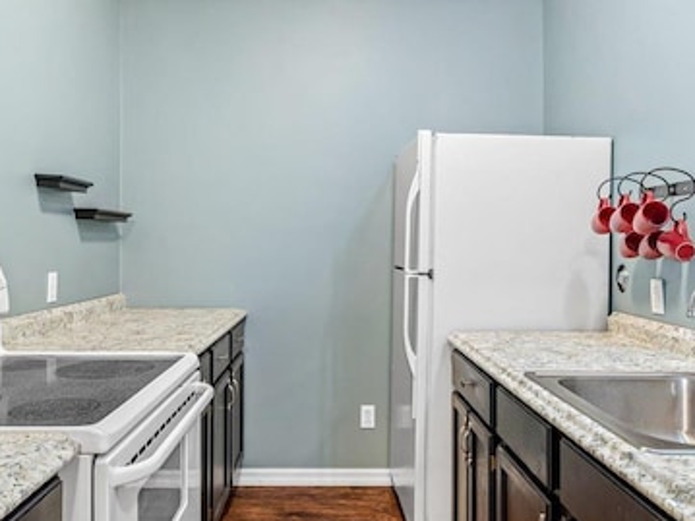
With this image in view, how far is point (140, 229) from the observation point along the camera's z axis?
3003 millimetres

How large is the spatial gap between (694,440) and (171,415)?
1.24 m

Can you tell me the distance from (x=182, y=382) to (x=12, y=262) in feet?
2.87

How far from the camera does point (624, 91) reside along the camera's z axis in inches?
89.4

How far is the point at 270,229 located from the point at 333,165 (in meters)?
0.45

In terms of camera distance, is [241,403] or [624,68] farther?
[241,403]

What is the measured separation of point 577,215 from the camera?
230 cm

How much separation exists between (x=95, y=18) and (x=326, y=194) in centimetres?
132

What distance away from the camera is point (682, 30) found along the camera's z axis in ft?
6.19

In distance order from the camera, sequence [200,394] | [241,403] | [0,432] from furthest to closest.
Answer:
1. [241,403]
2. [200,394]
3. [0,432]

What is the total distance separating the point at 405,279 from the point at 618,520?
5.09 ft

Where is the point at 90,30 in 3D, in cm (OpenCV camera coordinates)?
(-113, -100, 259)

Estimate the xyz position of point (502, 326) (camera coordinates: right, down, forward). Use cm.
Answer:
(57, 24, 226)

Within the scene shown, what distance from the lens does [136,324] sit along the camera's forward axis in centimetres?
238

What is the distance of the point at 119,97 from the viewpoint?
297cm

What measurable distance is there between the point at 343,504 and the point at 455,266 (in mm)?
1325

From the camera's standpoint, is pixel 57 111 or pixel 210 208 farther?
pixel 210 208

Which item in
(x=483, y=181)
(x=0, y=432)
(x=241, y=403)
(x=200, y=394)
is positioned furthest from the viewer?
(x=241, y=403)

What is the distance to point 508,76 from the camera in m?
3.07

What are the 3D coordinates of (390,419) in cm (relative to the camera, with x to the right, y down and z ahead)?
(21, 79, 303)

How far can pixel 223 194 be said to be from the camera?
9.91 feet

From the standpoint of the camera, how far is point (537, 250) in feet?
7.48

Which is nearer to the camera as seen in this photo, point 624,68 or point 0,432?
point 0,432
